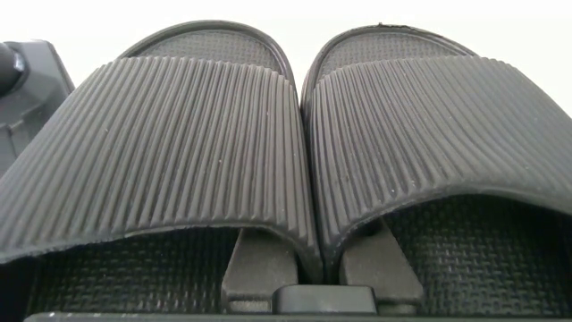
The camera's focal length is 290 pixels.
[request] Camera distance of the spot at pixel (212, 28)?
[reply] about 150mm
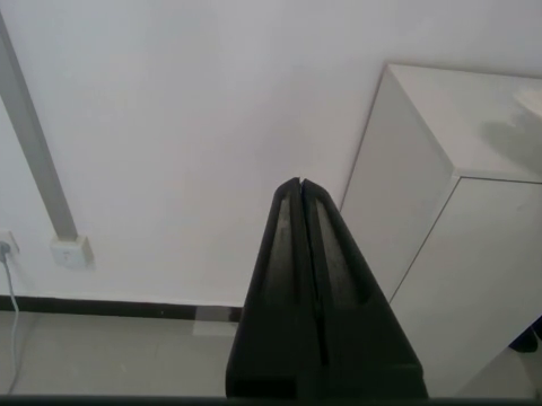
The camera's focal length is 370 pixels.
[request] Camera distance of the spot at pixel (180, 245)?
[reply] about 839mm
